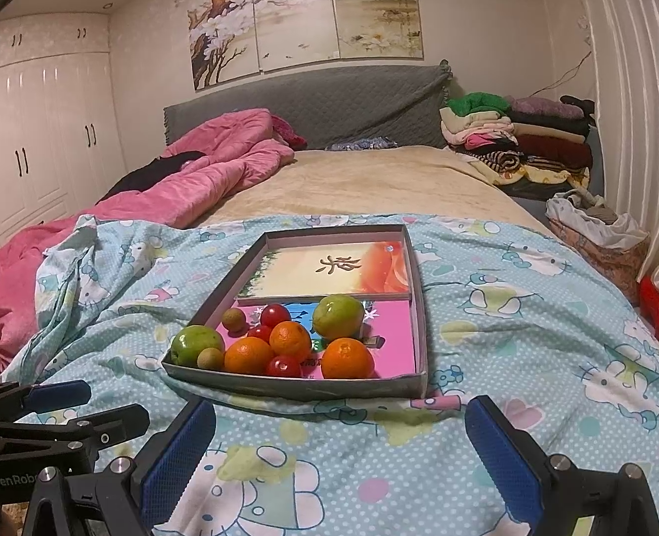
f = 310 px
dist the surface at column 173, row 462 to the surface at column 537, row 193:
173 cm
dist the surface at column 233, row 451 to the surface at column 196, row 422:
13 cm
dist the surface at column 201, row 421 to the surface at column 251, row 471:
12 cm
larger camera distance the surface at column 341, row 82 or the surface at column 233, row 451:
the surface at column 341, row 82
the surface at column 173, row 462 distance from viewpoint:
7 cm
